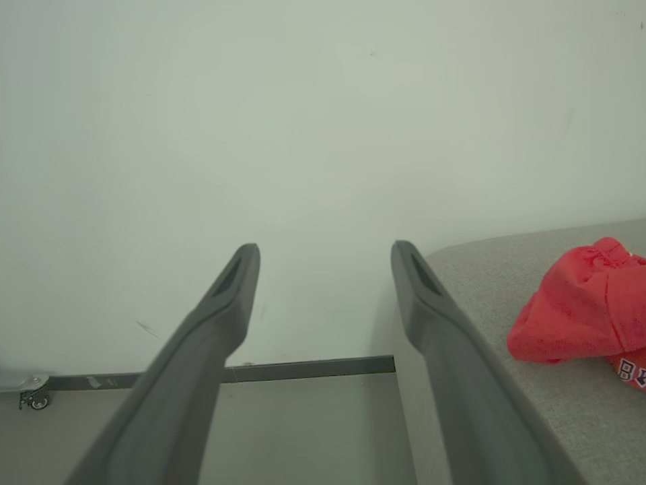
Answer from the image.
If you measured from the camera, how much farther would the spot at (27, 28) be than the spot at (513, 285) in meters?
0.065
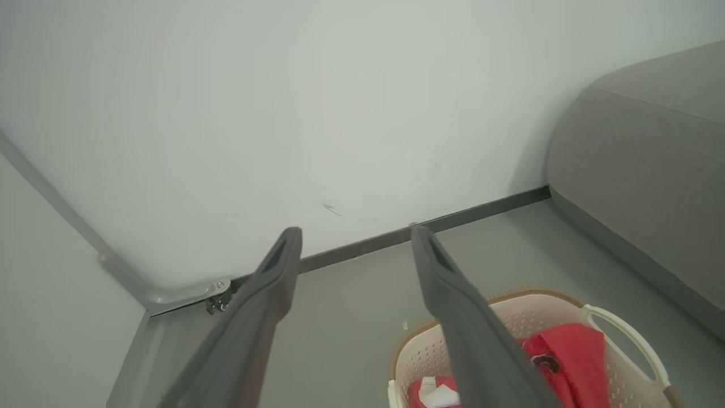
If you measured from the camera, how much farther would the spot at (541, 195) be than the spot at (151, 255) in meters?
0.110
